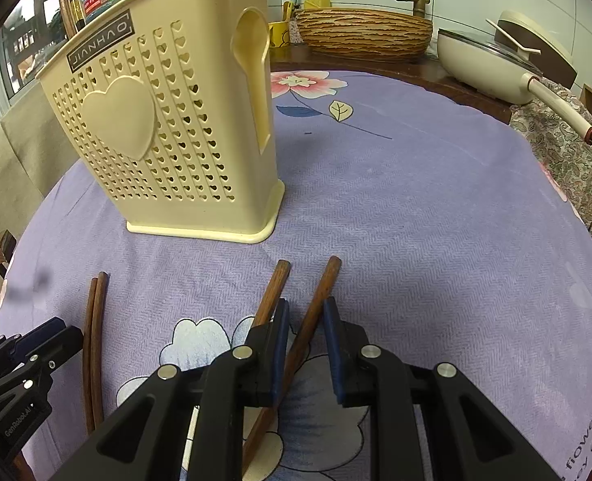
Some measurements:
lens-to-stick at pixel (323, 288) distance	0.132 m
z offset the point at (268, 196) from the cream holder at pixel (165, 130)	0.062 m
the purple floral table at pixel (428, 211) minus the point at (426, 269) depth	0.026 m
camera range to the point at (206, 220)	0.152 m
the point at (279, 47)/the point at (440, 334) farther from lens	The point at (279, 47)
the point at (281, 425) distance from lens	0.092 m
